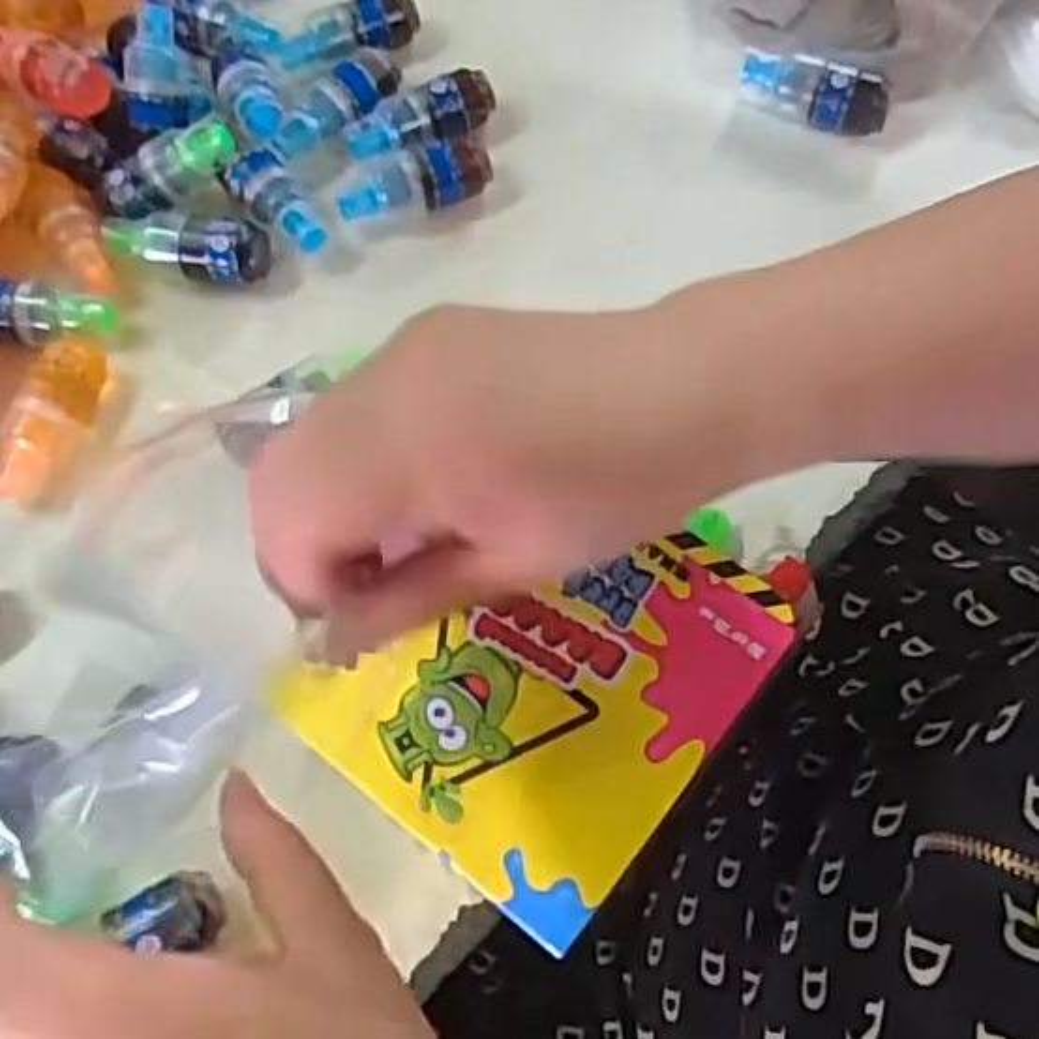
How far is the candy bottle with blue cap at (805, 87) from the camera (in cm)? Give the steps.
Opposite edges: (739, 73), (888, 111)
True span ≈ 7.7 cm
Apparent span = sqrt((888 - 739)^2 + (111 - 73)^2) = 154 px
Focal length ≈ 1070 px
Distance = focal length * true span / apparent span = 1070 * 7.7 / 154 = 53.5 cm
